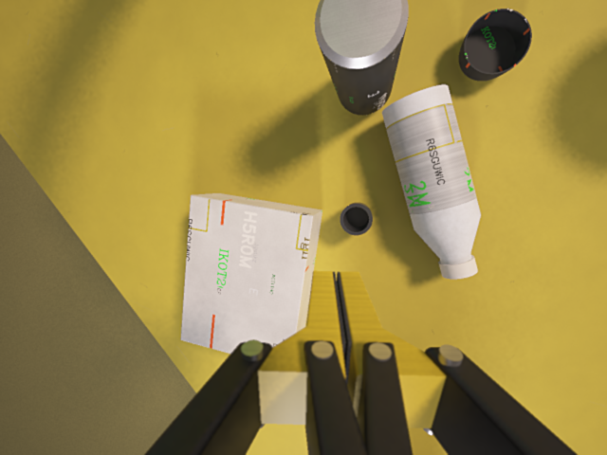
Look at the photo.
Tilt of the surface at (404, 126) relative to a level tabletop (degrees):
36
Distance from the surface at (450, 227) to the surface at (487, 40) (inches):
7
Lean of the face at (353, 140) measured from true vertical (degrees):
90
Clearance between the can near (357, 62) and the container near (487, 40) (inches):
2
